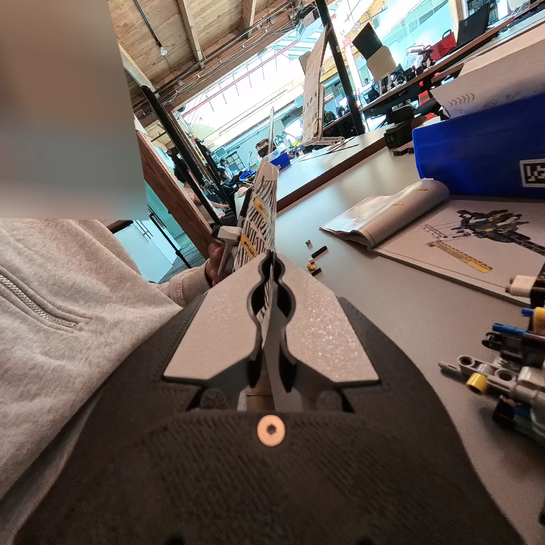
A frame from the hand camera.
**Question:** depth of the spot at (299,288)
Give it in meters. Answer in a sentence.
**Answer:** The spot at (299,288) has a depth from the camera of 0.10 metres.

**Question:** depth of the spot at (105,479)
Give it in meters. Answer in a sentence.
**Answer:** The spot at (105,479) has a depth from the camera of 0.04 metres.

**Question:** depth of the spot at (33,314)
Give it in meters. Answer in a sentence.
**Answer:** The spot at (33,314) has a depth from the camera of 0.18 metres.

**Question:** depth of the spot at (385,243)
Give it in meters. Answer in a sentence.
**Answer:** The spot at (385,243) has a depth from the camera of 0.31 metres.

**Question:** depth of the spot at (541,239)
Give it in meters. Answer in a sentence.
**Answer:** The spot at (541,239) has a depth from the camera of 0.19 metres.

**Question:** depth of the spot at (187,323)
Give it in meters. Answer in a sentence.
**Answer:** The spot at (187,323) has a depth from the camera of 0.08 metres.

**Question:** Work out how far the spot at (449,187) is from the camera's viewpoint. Give it in meters. Answer in a sentence.
**Answer:** The estimated depth of the spot at (449,187) from the camera is 0.32 metres.

